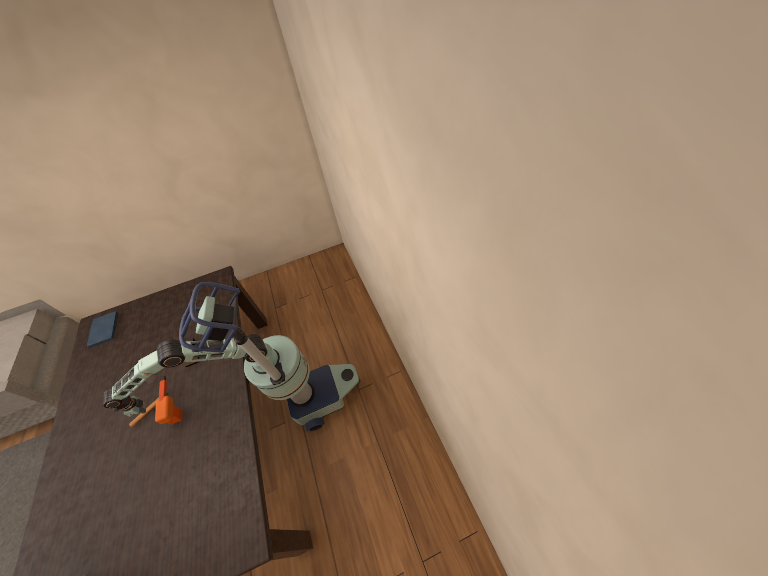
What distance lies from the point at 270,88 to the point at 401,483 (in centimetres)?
310.8

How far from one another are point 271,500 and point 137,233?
2.524 metres

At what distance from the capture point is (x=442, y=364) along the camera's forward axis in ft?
4.766

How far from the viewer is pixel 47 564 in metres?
1.520

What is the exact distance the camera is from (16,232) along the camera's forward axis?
8.112 ft

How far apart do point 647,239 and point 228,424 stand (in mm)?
2095

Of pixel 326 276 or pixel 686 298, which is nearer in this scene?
pixel 686 298

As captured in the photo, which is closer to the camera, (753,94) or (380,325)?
(753,94)

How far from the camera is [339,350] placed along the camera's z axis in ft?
9.633

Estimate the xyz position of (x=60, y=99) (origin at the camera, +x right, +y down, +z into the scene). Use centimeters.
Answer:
(-210.4, -122.6, 204.8)

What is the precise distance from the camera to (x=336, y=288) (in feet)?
11.164

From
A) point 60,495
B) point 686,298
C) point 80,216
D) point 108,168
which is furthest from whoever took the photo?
point 80,216

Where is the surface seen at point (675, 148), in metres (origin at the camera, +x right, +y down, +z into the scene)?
(0.274, -0.131, 0.296)

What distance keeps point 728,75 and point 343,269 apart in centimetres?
339.7

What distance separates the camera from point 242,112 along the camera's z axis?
2.486m

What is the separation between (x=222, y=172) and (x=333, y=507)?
279.8 cm

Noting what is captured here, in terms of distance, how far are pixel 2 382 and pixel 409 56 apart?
361.7 centimetres

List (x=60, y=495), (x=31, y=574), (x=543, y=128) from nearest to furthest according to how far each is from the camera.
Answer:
1. (x=543, y=128)
2. (x=31, y=574)
3. (x=60, y=495)

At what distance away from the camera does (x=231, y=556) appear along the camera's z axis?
1461 mm

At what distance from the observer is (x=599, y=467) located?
1.968ft

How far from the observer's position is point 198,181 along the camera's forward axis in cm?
272.0

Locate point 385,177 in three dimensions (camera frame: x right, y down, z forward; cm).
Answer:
(0.6, -42.1, 119.9)

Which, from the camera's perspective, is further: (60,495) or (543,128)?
(60,495)
